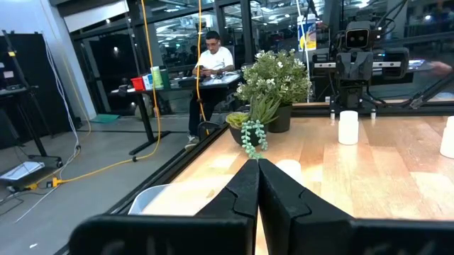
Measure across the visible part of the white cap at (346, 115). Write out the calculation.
Physical span ≈ 3.6 cm
Opposite edges: (340, 115), (357, 115)
Span in the image = 357 - 340 = 17 px
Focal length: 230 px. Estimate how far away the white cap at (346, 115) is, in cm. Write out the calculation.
Depth = focal length × physical span / span in the image = 230 × 3.6 / 17 = 48.7 cm
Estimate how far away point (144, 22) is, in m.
3.60
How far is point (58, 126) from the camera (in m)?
3.71
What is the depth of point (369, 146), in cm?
50.3
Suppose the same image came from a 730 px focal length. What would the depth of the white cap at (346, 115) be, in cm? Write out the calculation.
Depth = focal length × physical span / span in the image = 730 × 3.6 / 17 = 154.6 cm
